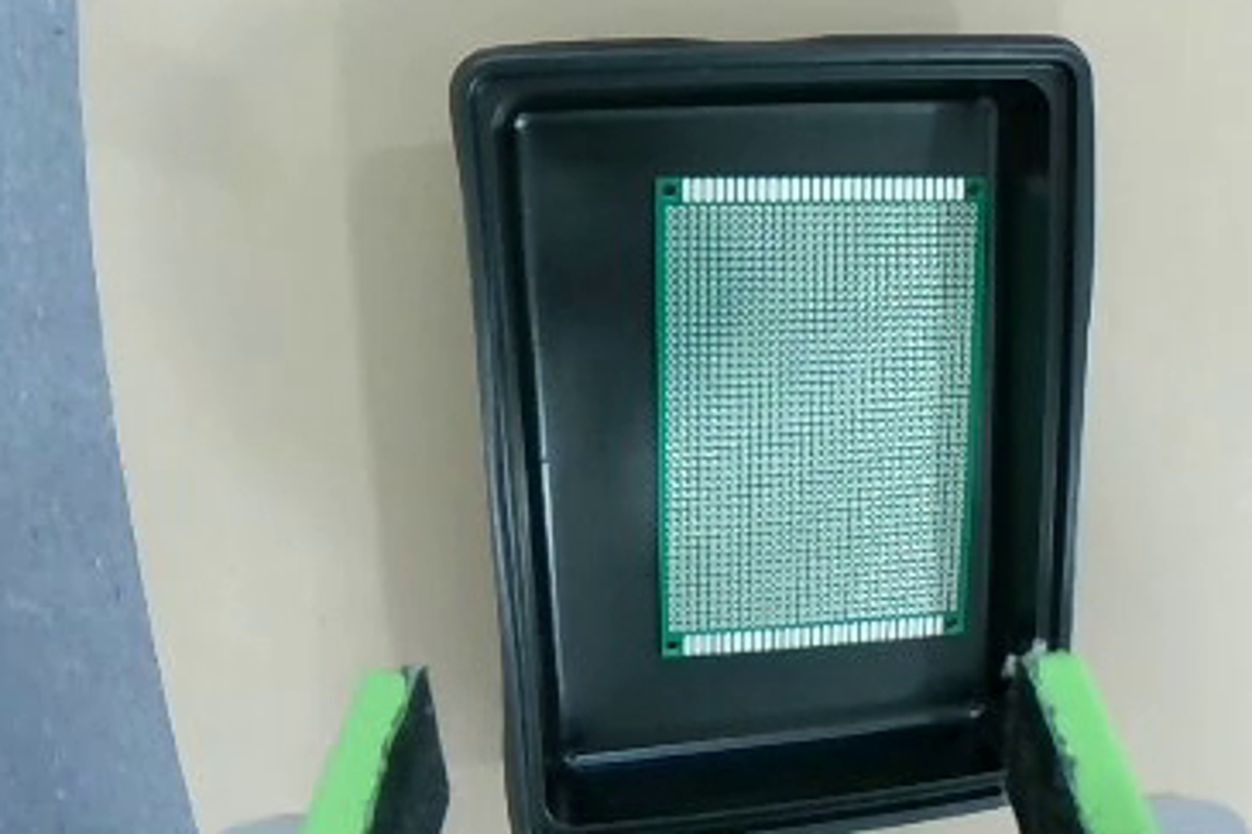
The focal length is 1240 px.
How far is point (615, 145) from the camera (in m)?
0.276
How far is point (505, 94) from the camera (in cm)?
24.3
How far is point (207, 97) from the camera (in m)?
0.262
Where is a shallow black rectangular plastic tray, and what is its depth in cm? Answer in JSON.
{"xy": [636, 753], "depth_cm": 30.6}
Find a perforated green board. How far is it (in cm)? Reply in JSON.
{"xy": [818, 303], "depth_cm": 29.1}
